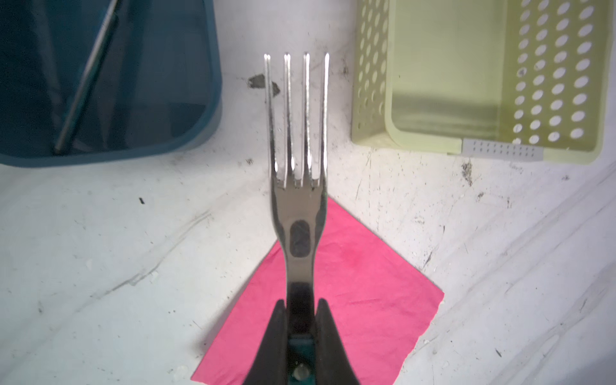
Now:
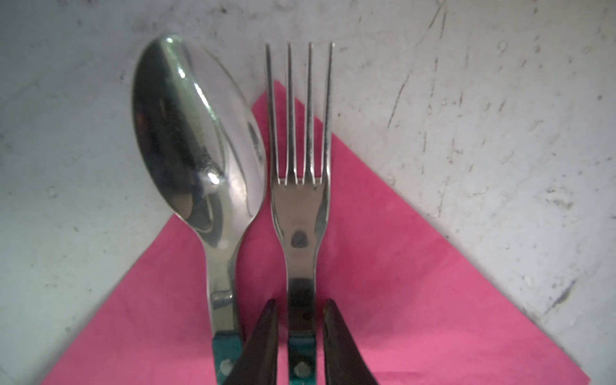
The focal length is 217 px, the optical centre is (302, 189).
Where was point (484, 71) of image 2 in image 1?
[386, 178]
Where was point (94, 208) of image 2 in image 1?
[244, 240]
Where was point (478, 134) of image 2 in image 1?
[387, 199]
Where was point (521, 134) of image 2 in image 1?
[401, 198]
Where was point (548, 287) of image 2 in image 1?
[422, 256]
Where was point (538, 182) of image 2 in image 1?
[410, 214]
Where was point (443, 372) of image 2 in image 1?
[387, 296]
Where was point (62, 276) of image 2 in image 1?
[228, 271]
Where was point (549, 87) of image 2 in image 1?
[408, 181]
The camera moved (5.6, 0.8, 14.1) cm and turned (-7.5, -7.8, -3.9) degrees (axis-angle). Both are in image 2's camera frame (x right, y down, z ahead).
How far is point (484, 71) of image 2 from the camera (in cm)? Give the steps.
Match in image 1: (386, 178)
Lens distortion: small, but non-square pixels can throw off triangulation
Estimated depth ≈ 8.6 cm
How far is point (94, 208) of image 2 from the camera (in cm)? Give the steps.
Match in image 1: (244, 240)
Lens distortion: small
Corrected for the turn = (244, 240) rotated by (7.5, 7.8, 3.9) degrees = (273, 207)
Shift in x = 273 - 94 = 179 px
Pixels from centre = 273 - 302 = -29 px
Depth = (focal length × move right - pixels from centre × move ahead) / shift = (217 × 5.6 - (-29) × 14.1) / 179 = (1215.2 - (-408.9)) / 179 = 1624.1 / 179 = 9.1 cm
